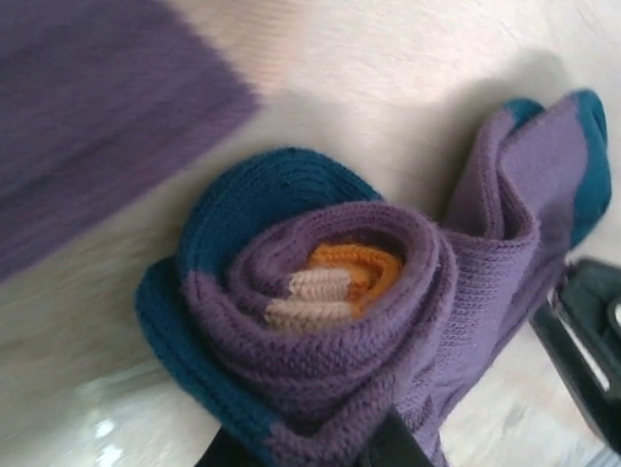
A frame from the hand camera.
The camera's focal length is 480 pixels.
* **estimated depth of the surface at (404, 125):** 11.8 centimetres
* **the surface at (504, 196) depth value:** 11.6 centimetres
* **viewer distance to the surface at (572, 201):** 14.6 centimetres
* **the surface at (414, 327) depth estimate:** 7.6 centimetres
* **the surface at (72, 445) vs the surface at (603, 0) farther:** the surface at (603, 0)
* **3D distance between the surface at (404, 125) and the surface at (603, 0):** 10.6 centimetres
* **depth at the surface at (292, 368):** 6.6 centimetres
